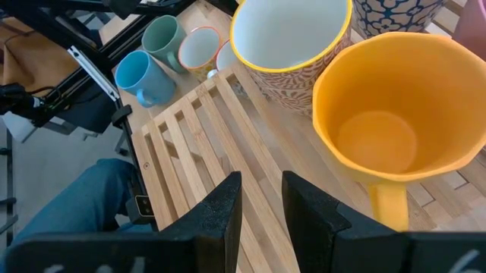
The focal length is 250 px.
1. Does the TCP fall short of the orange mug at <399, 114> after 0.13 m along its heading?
no
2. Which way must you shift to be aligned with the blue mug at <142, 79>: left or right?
left
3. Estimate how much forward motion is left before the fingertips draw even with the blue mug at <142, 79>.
approximately 37.5 cm
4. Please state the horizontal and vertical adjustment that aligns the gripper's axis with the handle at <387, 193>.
right: 7.6 cm, down: 2.5 cm
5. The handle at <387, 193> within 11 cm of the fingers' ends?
yes
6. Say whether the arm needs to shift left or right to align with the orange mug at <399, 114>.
right
